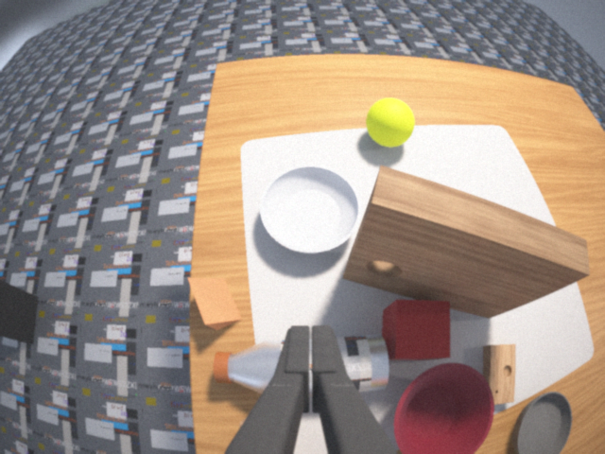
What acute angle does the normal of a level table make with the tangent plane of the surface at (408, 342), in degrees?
90
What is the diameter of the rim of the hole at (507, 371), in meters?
0.013
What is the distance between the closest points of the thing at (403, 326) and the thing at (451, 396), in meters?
0.005
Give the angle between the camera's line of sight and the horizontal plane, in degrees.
64
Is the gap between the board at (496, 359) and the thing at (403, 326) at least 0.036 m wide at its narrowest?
Yes
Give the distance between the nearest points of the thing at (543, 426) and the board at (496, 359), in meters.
0.022
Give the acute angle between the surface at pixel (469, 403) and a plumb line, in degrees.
27
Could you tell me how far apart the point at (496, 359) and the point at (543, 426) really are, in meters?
0.126
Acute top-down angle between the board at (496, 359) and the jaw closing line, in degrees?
83
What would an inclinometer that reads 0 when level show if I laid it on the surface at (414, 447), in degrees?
63
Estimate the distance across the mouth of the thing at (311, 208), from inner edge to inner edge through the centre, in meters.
0.104
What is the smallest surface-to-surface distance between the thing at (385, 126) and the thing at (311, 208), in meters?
0.079
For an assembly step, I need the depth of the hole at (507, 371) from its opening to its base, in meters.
0.005
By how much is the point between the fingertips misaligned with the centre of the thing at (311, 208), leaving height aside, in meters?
0.158
